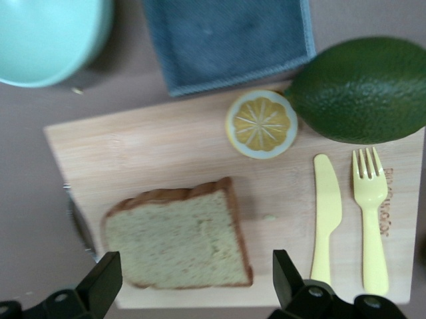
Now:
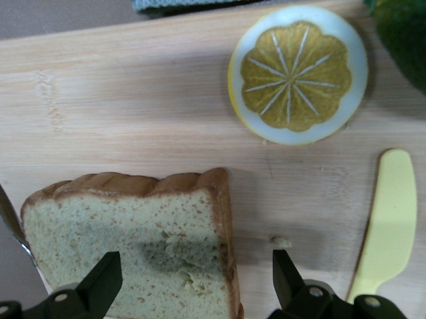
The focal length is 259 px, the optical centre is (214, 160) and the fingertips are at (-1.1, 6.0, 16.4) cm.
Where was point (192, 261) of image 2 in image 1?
[217, 236]
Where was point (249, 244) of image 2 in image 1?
[250, 222]
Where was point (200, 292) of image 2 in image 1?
[223, 256]
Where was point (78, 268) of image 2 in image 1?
[140, 256]
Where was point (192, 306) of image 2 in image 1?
[219, 268]
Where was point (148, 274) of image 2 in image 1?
[188, 251]
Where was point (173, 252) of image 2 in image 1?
[204, 232]
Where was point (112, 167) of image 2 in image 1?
[159, 186]
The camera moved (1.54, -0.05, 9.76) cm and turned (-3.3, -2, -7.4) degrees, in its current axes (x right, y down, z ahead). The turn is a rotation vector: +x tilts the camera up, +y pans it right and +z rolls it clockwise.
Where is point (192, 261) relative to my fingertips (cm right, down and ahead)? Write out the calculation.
In image 1: (217, 236)
Lens distortion: small
Corrected for the turn = (217, 236) rotated by (3.3, 2, 7.4) degrees = (217, 220)
Parallax in y = 220 - 261 = -41 px
Pixels from centre = 220 - 160 = 60 px
Depth = (focal length * move down - pixels from centre * move ahead) / parallax = (259 * (-0.05) - 60 * 9.76) / (-41) = (-12.95 - 585.6) / (-41) = -598.55 / (-41) = 14.6 cm
Right of the camera = (x - centre x) * depth / focal length = (192 - 214) * 14.6 / 259 = -1.2 cm
Down from the camera = (y - centre y) * depth / focal length = (261 - 160) * 14.6 / 259 = 5.7 cm
Offset = (right, down, depth) - fingertips = (-1.2, 5.7, 14.6) - (-1.1, 6.0, 16.4) = (-0.1, -0.3, -1.8) cm
Would closing now pinch that exact spot? yes
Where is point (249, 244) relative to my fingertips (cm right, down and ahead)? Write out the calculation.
In image 1: (250, 222)
Lens distortion: small
Corrected for the turn = (250, 222) rotated by (3.3, 2, 7.4) degrees = (251, 211)
Parallax in y = 211 - 244 = -33 px
Pixels from centre = 211 - 160 = 51 px
Depth = (focal length * move down - pixels from centre * move ahead) / parallax = (259 * (-0.05) - 51 * 9.76) / (-33) = (-12.95 - 497.76) / (-33) = -510.71 / (-33) = 15.5 cm
Right of the camera = (x - centre x) * depth / focal length = (249 - 214) * 15.5 / 259 = 2.1 cm
Down from the camera = (y - centre y) * depth / focal length = (244 - 160) * 15.5 / 259 = 5.0 cm
Offset = (right, down, depth) - fingertips = (2.1, 5.0, 15.5) - (-1.1, 6.0, 16.4) = (3.2, -1.0, -0.9) cm
Would closing now pinch that exact spot? maybe
